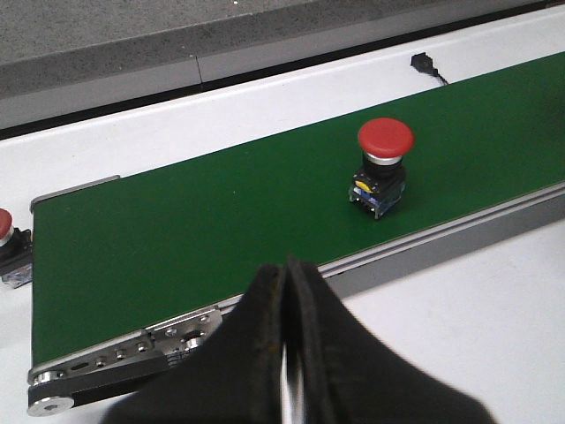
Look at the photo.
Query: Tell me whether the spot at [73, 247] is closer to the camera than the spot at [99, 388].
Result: no
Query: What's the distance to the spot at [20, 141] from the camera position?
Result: 52.7 cm
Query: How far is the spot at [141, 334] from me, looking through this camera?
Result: 29.8 cm
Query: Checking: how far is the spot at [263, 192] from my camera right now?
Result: 37.6 cm
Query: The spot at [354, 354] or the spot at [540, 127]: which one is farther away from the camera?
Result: the spot at [540, 127]
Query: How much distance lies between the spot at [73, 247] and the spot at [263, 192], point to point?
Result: 15.9 cm
